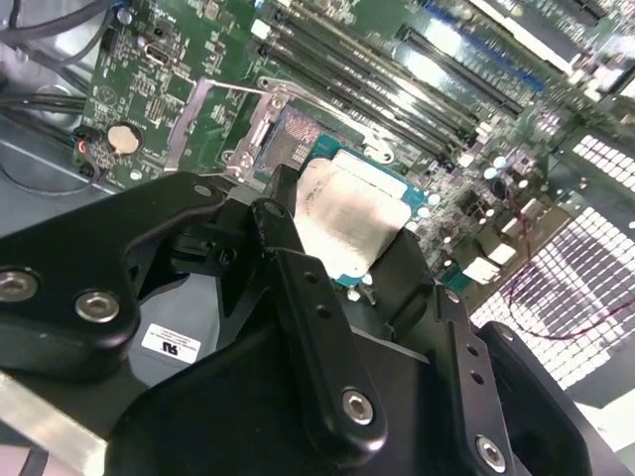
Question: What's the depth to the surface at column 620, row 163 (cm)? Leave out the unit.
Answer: 21.6

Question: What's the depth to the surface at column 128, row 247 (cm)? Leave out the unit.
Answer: 7.7

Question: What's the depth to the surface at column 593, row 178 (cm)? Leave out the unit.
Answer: 22.9

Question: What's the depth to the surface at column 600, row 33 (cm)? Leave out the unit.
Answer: 22.8

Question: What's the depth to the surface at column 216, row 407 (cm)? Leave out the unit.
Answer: 6.1

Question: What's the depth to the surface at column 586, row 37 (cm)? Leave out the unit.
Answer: 22.9

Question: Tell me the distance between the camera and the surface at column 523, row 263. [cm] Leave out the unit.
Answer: 27.4

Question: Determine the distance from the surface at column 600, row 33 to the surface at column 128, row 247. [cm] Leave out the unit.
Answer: 28.1

